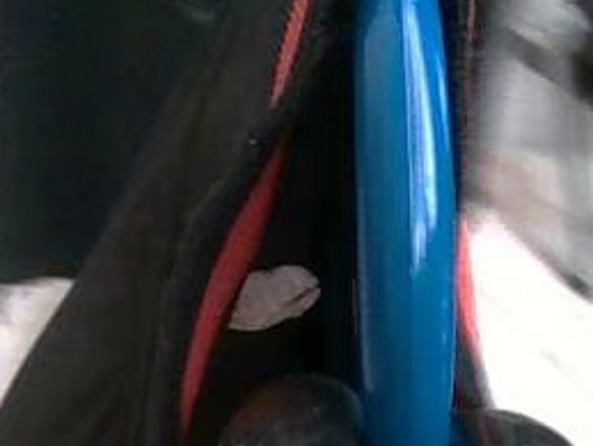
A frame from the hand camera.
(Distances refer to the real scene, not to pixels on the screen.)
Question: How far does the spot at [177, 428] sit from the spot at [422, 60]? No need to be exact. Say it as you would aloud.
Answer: five centimetres

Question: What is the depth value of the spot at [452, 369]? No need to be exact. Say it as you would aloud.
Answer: eight centimetres

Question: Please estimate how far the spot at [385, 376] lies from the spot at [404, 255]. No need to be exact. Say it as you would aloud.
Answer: one centimetre

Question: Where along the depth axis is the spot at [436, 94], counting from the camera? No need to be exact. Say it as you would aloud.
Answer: eight centimetres

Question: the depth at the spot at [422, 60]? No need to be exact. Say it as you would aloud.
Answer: nine centimetres

